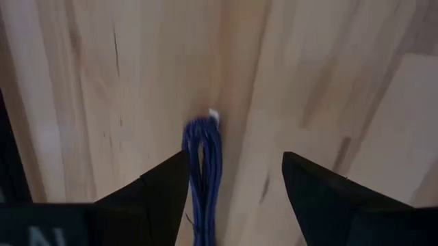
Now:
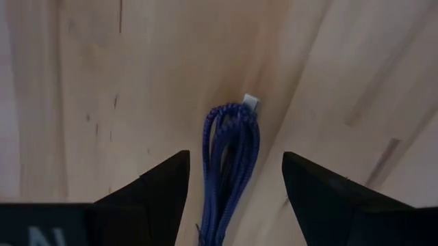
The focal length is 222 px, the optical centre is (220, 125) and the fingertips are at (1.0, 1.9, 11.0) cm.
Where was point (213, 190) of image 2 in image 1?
[194, 187]
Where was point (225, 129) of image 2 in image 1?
[197, 140]
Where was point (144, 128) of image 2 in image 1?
[142, 138]
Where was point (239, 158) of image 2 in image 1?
[209, 162]
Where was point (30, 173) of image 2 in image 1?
[70, 178]
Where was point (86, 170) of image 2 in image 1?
[107, 174]
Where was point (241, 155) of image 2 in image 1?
[210, 159]
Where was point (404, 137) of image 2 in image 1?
[354, 135]
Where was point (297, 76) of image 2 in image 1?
[250, 87]
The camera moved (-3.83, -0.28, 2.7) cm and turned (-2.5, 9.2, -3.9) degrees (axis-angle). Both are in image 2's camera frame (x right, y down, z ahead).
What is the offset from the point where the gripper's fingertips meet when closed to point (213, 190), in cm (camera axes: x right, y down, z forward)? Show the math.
In image 1: (194, 187)
Lens distortion: small
With the camera's turn undone = (194, 187) rotated by (2.5, -9.2, 3.9) degrees = (153, 175)
Disparity in x = 153 − 213 = -60 px
Pixels from centre = 153 − 220 = -67 px
Depth = (focal length × move right − pixels from centre × move ahead) / disparity = (222 × (-3.83) − (-67) × 2.7) / (-60) = (-850.26 − (-180.9)) / (-60) = -669.36 / (-60) = 11.2 cm
Right of the camera = (x − centre x) × depth / focal length = (213 − 220) × 11.2 / 222 = -0.4 cm
Down from the camera = (y − centre y) × depth / focal length = (190 − 125) × 11.2 / 222 = 3.3 cm
Offset = (right, down, depth) − fingertips = (-0.4, 3.3, 11.2) − (1.0, 1.9, 11.0) = (-1.4, 1.4, 0.2) cm
Between the fingers? maybe
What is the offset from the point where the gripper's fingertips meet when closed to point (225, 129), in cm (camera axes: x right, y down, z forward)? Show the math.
In image 1: (197, 140)
Lens distortion: small
With the camera's turn undone = (197, 140) rotated by (2.5, -9.2, 3.9) degrees = (159, 128)
Disparity in x = 159 − 225 = -66 px
Pixels from centre = 159 − 220 = -61 px
Depth = (focal length × move right − pixels from centre × move ahead) / disparity = (222 × (-3.83) − (-61) × 2.7) / (-66) = (-850.26 − (-164.7)) / (-66) = -685.56 / (-66) = 10.4 cm
Right of the camera = (x − centre x) × depth / focal length = (225 − 220) × 10.4 / 222 = 0.2 cm
Down from the camera = (y − centre y) × depth / focal length = (129 − 125) × 10.4 / 222 = 0.2 cm
Offset = (right, down, depth) − fingertips = (0.2, 0.2, 10.4) − (1.0, 1.9, 11.0) = (-0.8, -1.7, -0.6) cm
Between the fingers? maybe
